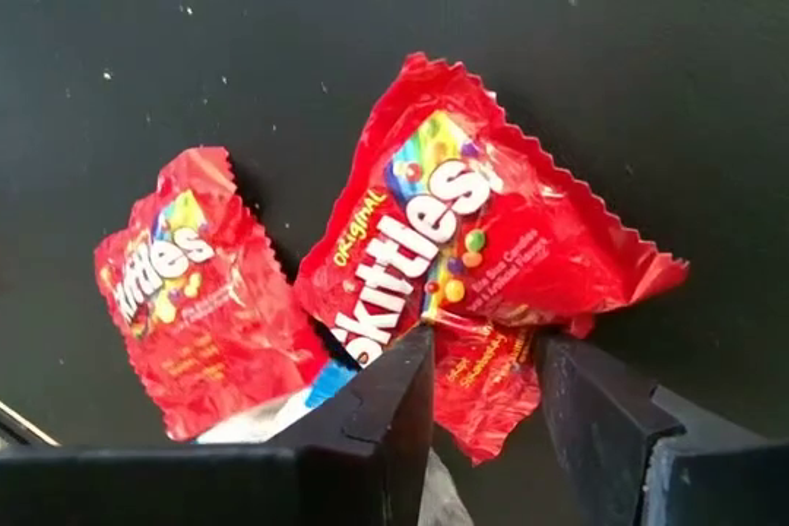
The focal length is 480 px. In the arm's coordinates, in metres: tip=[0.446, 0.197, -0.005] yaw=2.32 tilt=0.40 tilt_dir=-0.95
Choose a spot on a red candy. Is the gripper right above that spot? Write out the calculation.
Red candy: at (227, 351)
Going straight down, the gripper lands at: (495, 345)
Offset right in the picture ≈ -0.081 m
Offset up in the picture ≈ -0.016 m
Picture right, in the arm's axes = (cos(yaw), sin(yaw)) = (cos(2.32), sin(2.32)) = (-0.681, 0.732)
Picture up, in the arm's axes = (-sin(yaw), cos(yaw)) = (-0.732, -0.681)
Move = offset right * picture right + offset up * picture up = -0.081 * (-0.681, 0.732) + (-0.016) * (-0.732, -0.681) = (0.067, -0.048) m
Target = tip + move = (0.446, 0.197) + (0.067, -0.048) = (0.513, 0.149) m
Length of the move = sqrt(0.067^2 + (-0.048)^2) = 0.082 m
Lined up (within 0.02 m)? 0.082 >= 0.02, so no
